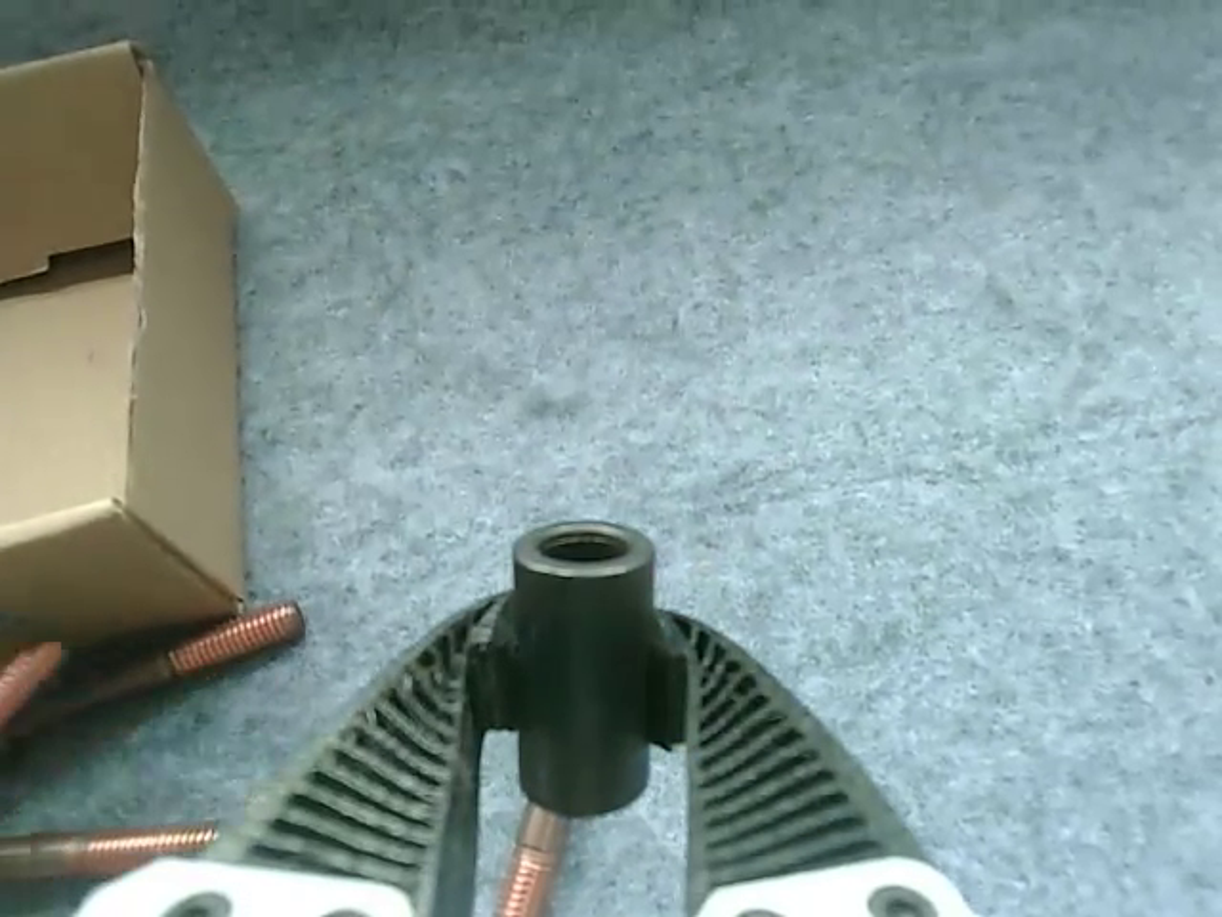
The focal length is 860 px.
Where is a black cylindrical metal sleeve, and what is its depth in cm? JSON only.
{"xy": [587, 629], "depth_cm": 10.9}
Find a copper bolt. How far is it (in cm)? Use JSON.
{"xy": [541, 831], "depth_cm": 16.8}
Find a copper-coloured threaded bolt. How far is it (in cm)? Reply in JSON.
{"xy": [35, 663], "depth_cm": 16.9}
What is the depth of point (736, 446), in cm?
21.9
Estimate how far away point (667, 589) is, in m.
0.201
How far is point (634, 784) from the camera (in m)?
0.119
